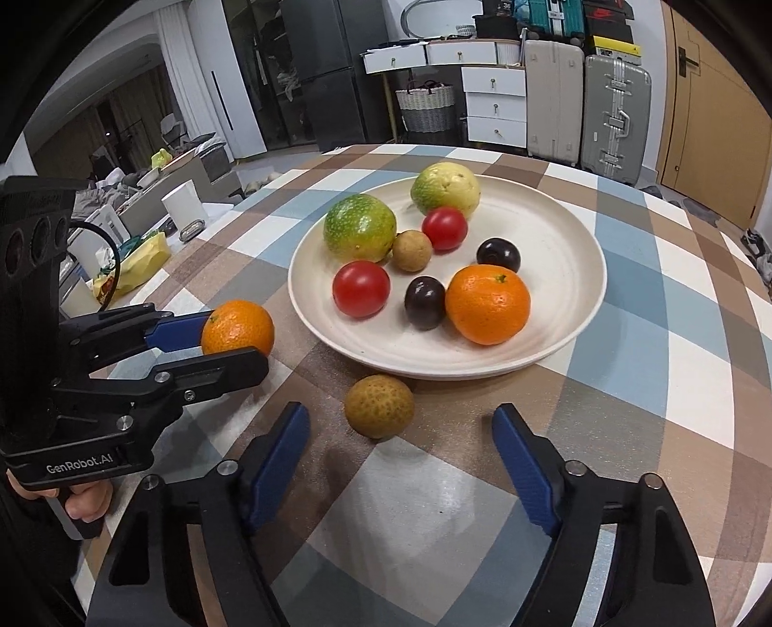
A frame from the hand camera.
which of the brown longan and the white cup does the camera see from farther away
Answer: the white cup
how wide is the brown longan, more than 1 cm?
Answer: yes
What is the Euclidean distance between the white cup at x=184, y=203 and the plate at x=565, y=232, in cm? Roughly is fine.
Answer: 81 cm
